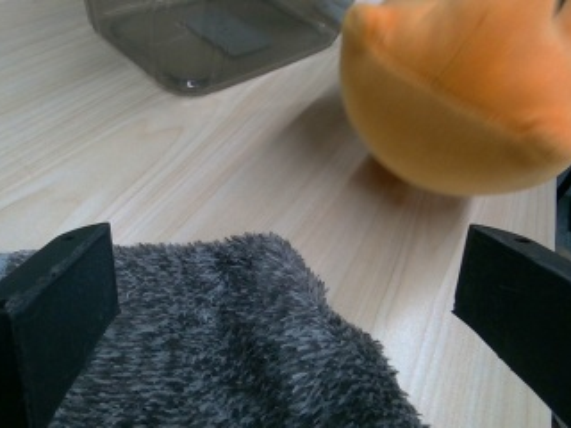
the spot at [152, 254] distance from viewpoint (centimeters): 15.7
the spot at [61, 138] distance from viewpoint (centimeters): 21.1
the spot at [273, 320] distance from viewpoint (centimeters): 12.9
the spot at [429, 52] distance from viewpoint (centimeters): 17.2
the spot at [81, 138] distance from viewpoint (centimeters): 21.5
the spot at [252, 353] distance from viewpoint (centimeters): 13.1
